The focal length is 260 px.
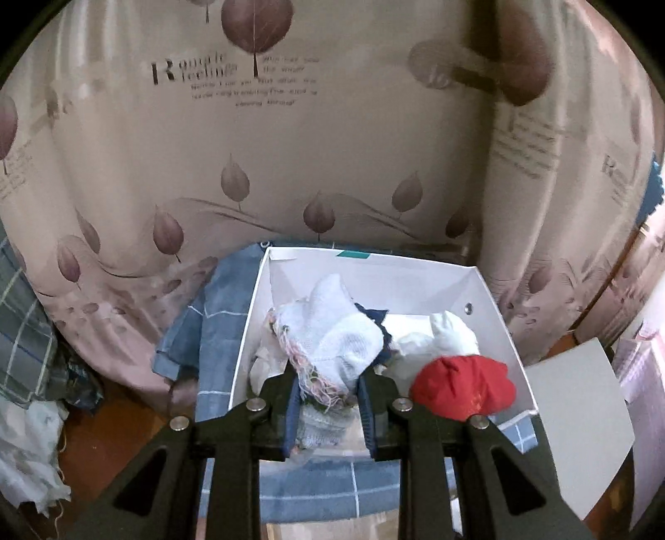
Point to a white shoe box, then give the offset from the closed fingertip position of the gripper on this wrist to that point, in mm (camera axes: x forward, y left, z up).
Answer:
[494, 307], offset (143, -211, 7)

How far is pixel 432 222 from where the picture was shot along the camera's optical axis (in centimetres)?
45.8

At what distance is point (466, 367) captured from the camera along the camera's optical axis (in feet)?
0.600

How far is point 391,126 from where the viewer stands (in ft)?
0.998

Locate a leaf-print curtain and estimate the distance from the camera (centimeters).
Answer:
(291, 145), 33.3 centimeters

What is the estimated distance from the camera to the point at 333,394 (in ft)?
0.322

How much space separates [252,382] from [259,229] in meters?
0.330

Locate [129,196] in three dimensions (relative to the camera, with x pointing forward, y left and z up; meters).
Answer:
(0.298, 0.318, 0.143)

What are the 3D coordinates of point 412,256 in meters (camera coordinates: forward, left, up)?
(0.522, -0.179, 0.063)

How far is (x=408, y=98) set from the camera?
0.878 feet

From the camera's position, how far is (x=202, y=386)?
0.274 m

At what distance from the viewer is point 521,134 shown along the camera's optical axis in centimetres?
18.8

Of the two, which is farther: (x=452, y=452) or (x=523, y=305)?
(x=523, y=305)

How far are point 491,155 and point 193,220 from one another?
0.491 metres

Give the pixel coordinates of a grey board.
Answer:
[582, 415]

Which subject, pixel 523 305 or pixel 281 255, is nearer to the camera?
pixel 281 255

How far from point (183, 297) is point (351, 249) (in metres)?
0.363

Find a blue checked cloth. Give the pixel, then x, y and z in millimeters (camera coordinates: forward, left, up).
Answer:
(216,315), at (350, 165, -44)

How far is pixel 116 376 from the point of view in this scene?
44.3 centimetres

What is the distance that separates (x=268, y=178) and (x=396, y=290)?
0.871 feet

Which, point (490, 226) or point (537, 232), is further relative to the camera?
point (490, 226)
